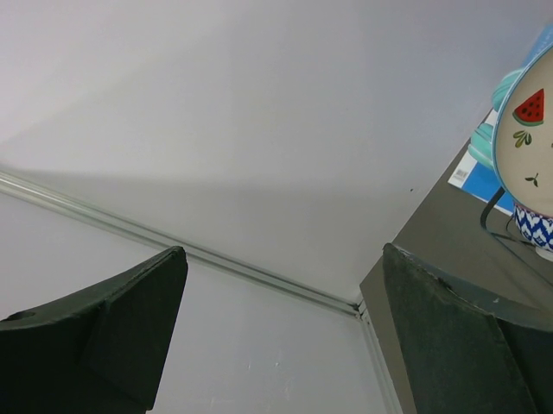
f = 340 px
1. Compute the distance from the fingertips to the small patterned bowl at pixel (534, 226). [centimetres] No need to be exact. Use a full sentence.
Distance from the claw tips to the small patterned bowl at pixel (534, 226) is estimated at 32 centimetres.
